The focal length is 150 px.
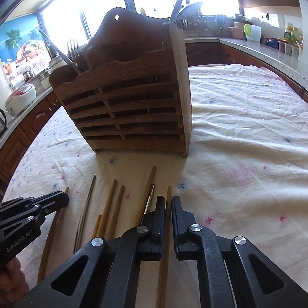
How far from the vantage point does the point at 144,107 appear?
12.8 cm

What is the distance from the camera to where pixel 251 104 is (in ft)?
0.671

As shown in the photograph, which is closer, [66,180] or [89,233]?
[89,233]

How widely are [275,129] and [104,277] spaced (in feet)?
0.812

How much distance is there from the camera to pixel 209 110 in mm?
212

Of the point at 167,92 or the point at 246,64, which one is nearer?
the point at 167,92

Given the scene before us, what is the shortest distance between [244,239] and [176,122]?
0.109 meters

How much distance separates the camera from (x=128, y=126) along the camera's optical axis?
6.02 inches

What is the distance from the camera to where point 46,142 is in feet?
0.986

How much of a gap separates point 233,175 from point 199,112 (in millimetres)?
120

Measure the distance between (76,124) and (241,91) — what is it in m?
0.302

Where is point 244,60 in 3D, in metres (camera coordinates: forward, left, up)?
(0.512, -0.433, 0.479)

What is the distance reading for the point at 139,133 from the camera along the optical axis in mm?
155

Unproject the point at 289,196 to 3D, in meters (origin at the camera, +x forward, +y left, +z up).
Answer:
(0.094, -0.136, -0.041)

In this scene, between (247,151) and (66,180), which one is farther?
(66,180)

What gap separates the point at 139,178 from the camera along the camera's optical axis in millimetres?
159

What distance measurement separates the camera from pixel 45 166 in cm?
23.1
